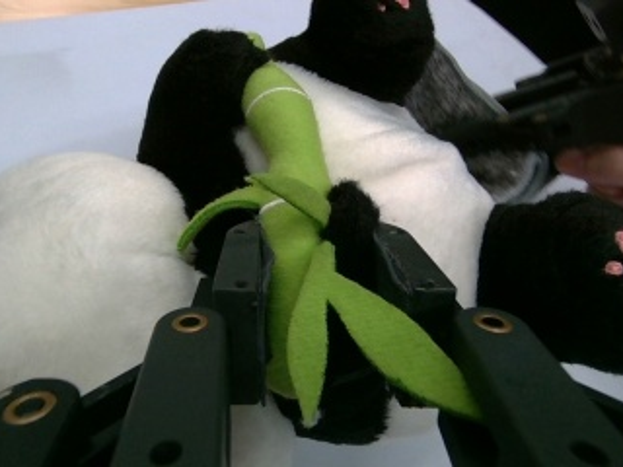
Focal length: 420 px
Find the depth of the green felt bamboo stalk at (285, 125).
The camera is 126 mm from the green felt bamboo stalk at (285, 125).
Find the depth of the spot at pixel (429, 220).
The camera is 136 mm from the spot at pixel (429, 220).
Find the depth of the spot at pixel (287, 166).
The camera is 116 mm from the spot at pixel (287, 166).
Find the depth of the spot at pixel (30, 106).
The camera is 243 mm from the spot at pixel (30, 106).
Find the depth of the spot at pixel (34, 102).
The camera is 245 mm from the spot at pixel (34, 102).
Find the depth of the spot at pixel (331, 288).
The camera is 90 mm from the spot at pixel (331, 288).
